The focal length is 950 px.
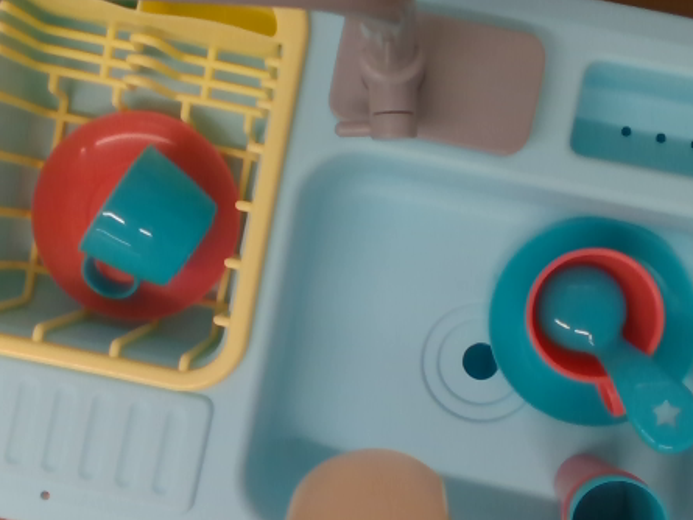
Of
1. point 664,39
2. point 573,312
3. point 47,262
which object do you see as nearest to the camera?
point 664,39

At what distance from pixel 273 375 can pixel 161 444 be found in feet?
0.190

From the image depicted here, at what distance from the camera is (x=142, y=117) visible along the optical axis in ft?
1.476

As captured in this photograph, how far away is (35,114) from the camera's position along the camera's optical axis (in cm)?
46.0

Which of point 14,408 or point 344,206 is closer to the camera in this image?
point 14,408

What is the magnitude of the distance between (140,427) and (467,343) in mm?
161

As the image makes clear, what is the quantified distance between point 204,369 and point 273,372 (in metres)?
0.039

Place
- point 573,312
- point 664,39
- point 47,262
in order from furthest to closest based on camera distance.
point 47,262
point 573,312
point 664,39

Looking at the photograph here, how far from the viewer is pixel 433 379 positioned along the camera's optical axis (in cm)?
46.8

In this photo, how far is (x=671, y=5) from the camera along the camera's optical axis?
496 mm

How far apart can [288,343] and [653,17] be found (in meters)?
0.217

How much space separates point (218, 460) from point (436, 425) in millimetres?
114

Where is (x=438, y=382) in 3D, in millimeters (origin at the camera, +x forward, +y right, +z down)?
(468, 45, 60)

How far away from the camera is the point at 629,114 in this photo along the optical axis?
0.437 meters

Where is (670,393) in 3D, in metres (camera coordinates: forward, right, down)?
(0.402, 0.137, 0.056)

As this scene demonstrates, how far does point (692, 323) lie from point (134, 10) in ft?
0.951

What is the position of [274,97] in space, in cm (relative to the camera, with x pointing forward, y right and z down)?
(40.0, -3.0, -6.8)

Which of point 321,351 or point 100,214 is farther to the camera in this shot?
point 321,351

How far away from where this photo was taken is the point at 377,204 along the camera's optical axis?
1.530 feet

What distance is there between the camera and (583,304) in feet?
1.406

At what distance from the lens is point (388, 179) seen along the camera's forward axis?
18.13 inches

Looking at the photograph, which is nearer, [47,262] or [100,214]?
[100,214]

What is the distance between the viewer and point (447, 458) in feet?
1.541
